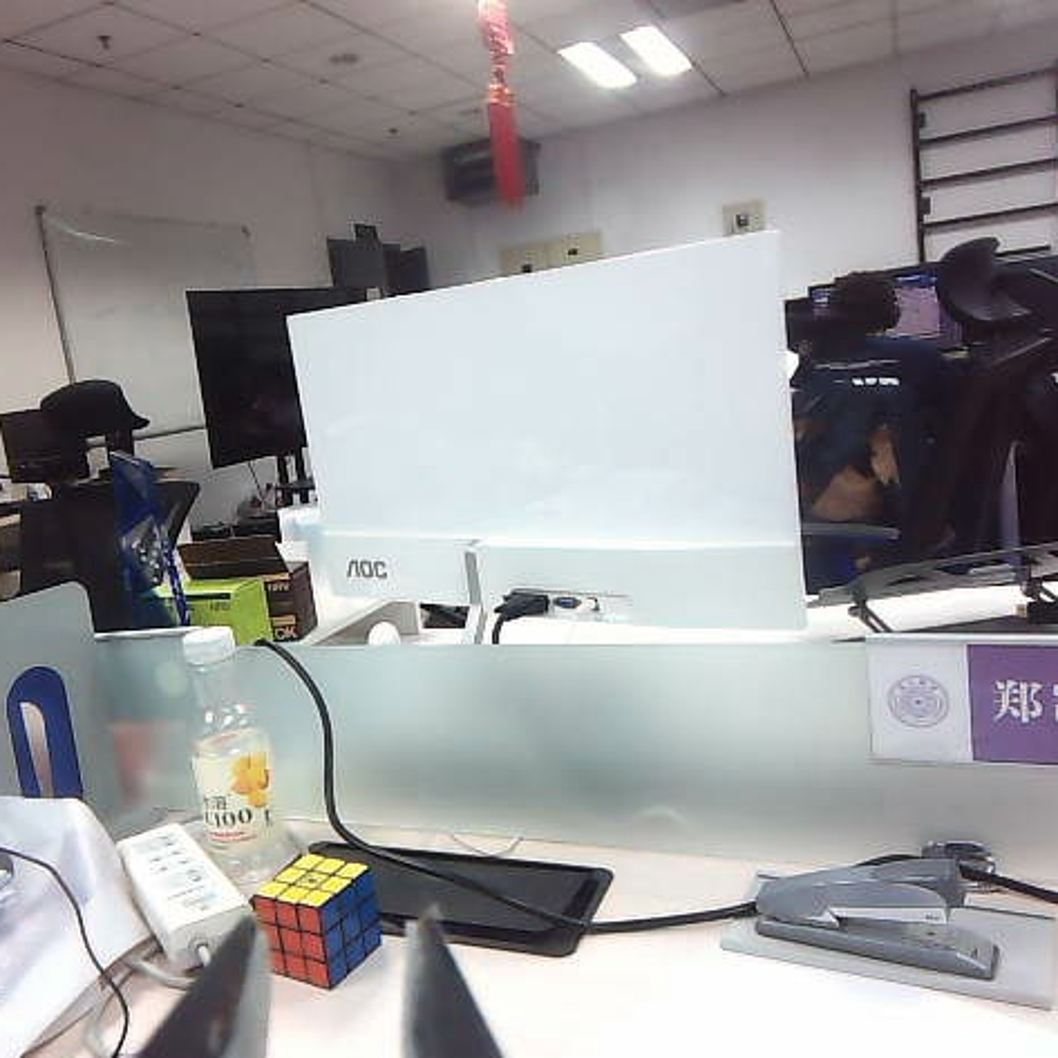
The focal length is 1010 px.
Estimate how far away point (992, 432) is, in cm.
148.0
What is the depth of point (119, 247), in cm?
531.7
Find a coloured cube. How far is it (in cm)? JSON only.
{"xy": [318, 918], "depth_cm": 65.7}
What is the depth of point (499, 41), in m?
4.646
